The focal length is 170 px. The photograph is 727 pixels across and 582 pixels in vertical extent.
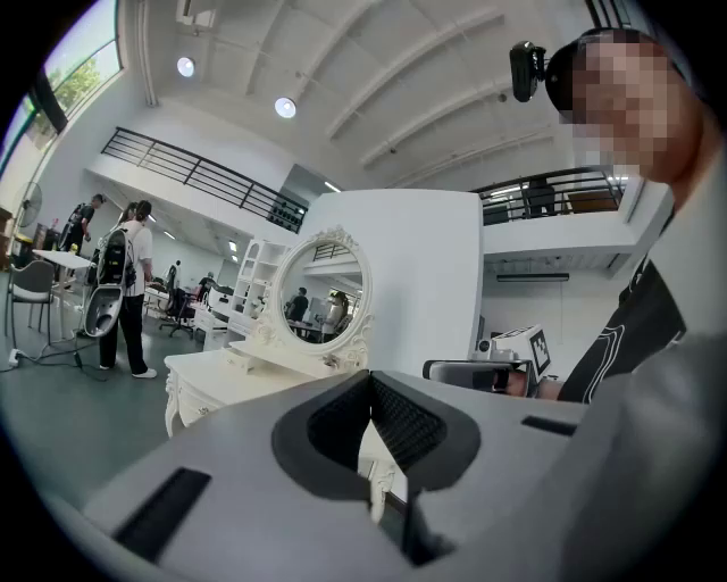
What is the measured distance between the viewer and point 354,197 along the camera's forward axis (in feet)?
6.54

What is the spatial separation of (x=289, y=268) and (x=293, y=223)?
3775mm

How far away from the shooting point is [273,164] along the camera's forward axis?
361.7 centimetres

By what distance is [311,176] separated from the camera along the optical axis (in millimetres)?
4553

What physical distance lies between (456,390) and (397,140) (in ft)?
17.91

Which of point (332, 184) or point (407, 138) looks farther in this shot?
point (332, 184)

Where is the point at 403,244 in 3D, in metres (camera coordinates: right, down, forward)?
(0.260, -0.289, 1.127)

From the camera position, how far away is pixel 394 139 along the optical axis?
3.68 meters

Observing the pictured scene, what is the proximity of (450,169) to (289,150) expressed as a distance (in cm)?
460.4

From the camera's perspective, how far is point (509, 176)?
3.12m

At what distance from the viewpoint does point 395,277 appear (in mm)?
1043

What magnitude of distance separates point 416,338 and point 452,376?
687mm

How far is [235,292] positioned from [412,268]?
2557mm

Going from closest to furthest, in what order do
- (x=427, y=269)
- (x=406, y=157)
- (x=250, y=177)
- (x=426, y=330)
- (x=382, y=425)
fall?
(x=382, y=425)
(x=426, y=330)
(x=427, y=269)
(x=250, y=177)
(x=406, y=157)

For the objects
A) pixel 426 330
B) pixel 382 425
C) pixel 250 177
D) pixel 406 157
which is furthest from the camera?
pixel 406 157

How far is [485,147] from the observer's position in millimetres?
3086

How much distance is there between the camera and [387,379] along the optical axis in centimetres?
9.4

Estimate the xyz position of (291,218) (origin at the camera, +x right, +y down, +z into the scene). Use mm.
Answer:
(-1906, -1768, 4025)

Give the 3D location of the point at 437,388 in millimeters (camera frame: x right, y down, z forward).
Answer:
(37, 52, 76)

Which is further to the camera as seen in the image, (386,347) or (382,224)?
(382,224)

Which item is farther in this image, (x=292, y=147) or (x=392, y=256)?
(x=292, y=147)

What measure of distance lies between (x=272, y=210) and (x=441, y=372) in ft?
15.79

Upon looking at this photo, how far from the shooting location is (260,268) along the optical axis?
2.33 m
